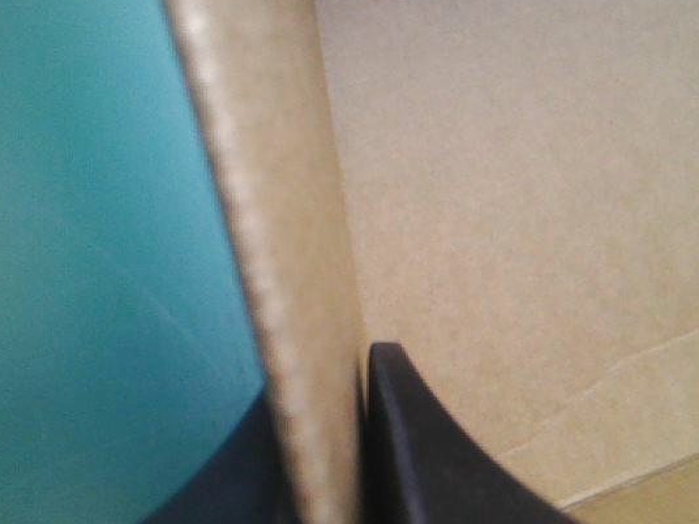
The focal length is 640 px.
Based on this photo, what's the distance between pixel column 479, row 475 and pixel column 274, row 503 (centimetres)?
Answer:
2.4 centimeters
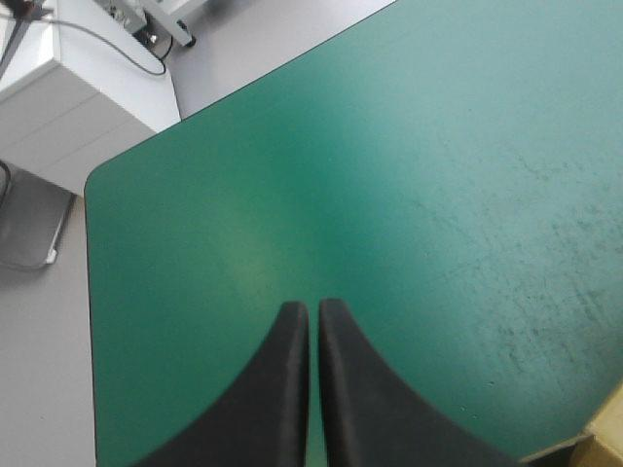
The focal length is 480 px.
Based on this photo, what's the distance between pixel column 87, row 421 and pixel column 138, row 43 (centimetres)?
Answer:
138.6 centimeters
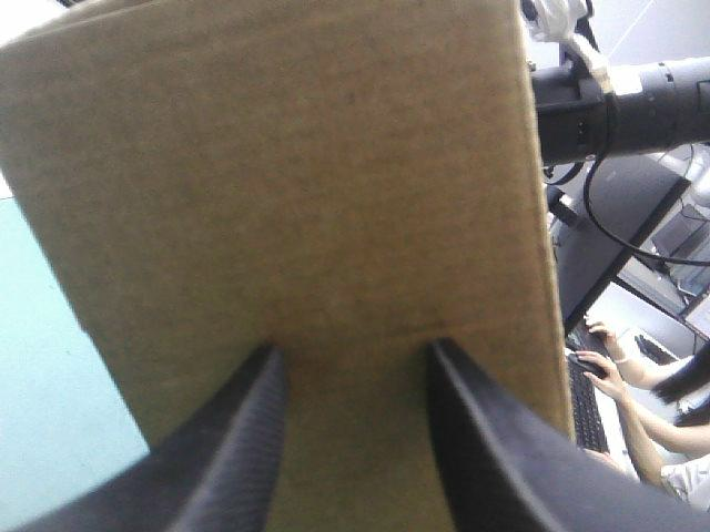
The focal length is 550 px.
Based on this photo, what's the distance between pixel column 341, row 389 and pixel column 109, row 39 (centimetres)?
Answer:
8.4 centimeters
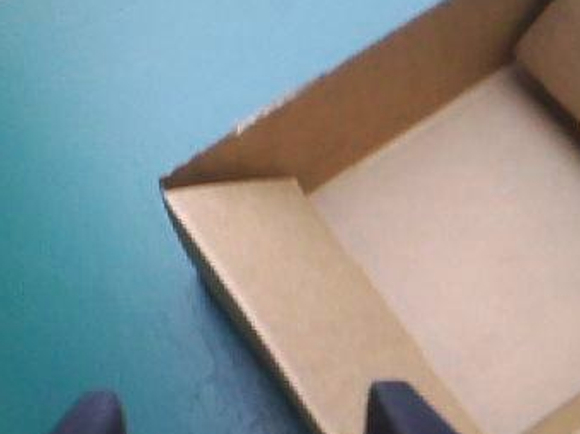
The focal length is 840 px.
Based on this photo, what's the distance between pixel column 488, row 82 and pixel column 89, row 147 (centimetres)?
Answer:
25.8 centimeters
